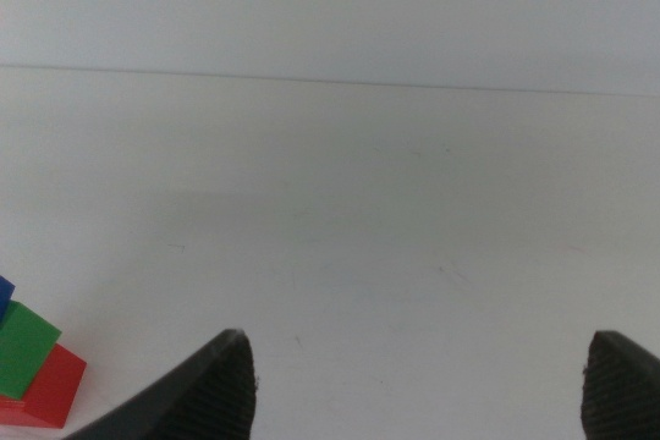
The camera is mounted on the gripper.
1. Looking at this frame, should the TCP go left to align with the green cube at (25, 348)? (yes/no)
yes
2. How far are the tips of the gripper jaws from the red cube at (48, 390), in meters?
0.367 meters
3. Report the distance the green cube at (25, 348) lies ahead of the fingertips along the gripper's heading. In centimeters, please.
20.0 centimeters
